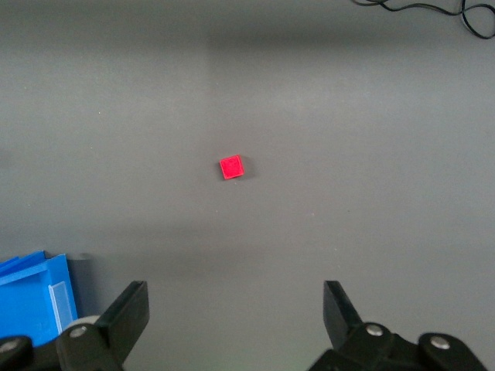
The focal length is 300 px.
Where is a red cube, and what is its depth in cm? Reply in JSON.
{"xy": [230, 165], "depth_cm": 57.4}
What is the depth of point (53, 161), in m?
0.59
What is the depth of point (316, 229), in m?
0.60
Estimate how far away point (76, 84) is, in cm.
56.9
